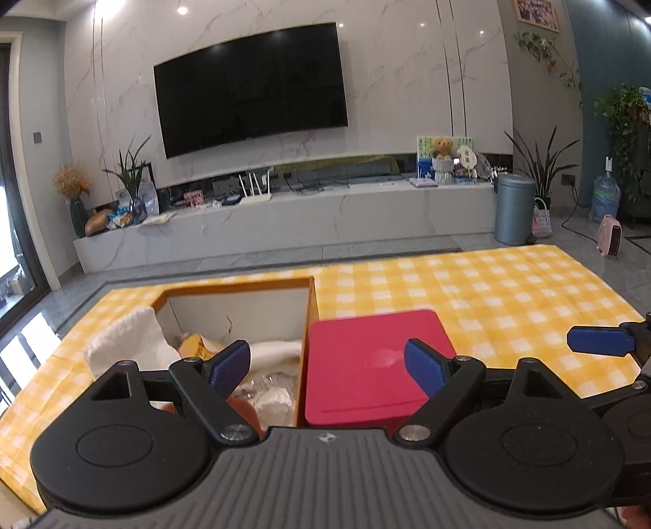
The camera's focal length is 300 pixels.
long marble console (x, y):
column 285, row 220
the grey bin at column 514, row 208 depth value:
148 centimetres
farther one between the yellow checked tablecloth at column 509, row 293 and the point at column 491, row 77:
the point at column 491, row 77
